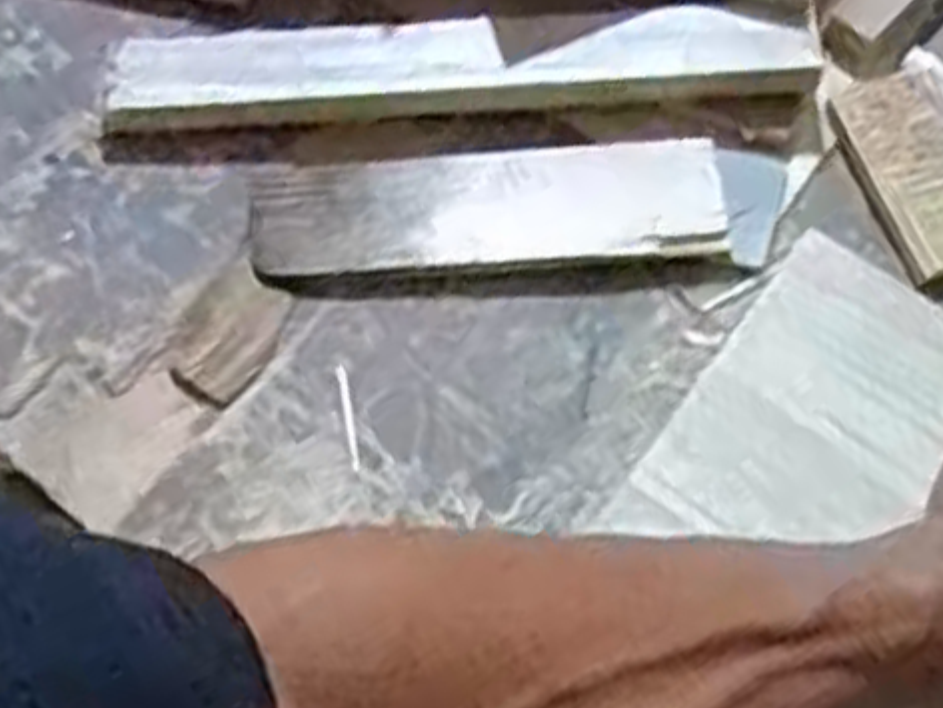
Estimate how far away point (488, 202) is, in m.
0.501
